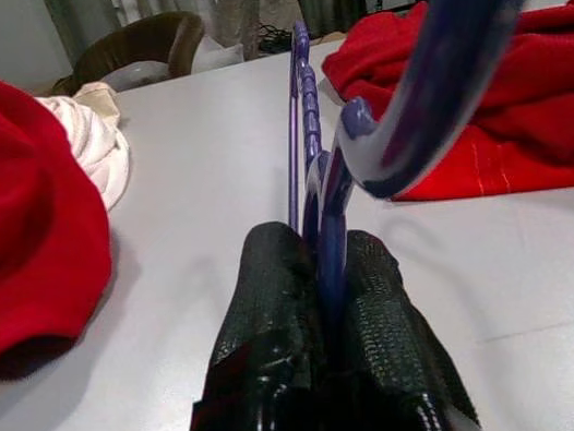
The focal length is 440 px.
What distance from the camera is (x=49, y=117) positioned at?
28.8cm

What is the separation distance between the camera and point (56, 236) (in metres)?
0.228

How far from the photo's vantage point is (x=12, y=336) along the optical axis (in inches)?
7.32

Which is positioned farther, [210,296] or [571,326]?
[210,296]

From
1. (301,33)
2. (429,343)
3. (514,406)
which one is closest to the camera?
(429,343)

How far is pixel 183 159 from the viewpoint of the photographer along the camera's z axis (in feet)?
1.365

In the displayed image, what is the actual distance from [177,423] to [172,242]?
0.136 m

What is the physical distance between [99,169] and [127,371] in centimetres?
23.5

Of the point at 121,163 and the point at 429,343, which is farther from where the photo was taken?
the point at 121,163

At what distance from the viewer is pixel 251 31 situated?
4.361ft

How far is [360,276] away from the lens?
0.238 ft

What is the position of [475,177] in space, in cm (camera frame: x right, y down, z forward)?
(11.8, -2.4, 27.5)

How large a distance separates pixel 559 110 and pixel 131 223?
0.972 feet

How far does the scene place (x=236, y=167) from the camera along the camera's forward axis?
373mm

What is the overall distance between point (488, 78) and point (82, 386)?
0.213 meters

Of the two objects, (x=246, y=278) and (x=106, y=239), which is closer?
(x=246, y=278)

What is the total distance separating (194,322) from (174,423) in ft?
0.180

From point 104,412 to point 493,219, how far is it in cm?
21.7

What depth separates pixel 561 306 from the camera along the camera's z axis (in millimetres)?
185

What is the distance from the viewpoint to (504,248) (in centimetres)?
22.2

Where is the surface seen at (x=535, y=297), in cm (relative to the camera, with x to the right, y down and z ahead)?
(10.8, 3.6, 19.2)

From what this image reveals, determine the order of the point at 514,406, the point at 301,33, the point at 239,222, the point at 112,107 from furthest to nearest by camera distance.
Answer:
the point at 112,107 > the point at 239,222 > the point at 301,33 > the point at 514,406

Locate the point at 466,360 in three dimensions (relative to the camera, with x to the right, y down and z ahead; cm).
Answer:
(7.0, 5.7, 17.2)
